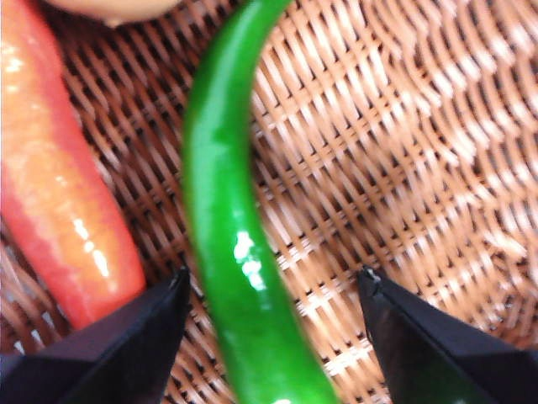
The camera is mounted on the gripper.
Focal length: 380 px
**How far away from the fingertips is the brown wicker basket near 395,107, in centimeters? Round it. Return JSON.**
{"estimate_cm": 7}

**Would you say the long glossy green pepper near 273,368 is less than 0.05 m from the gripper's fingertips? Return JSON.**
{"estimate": true}

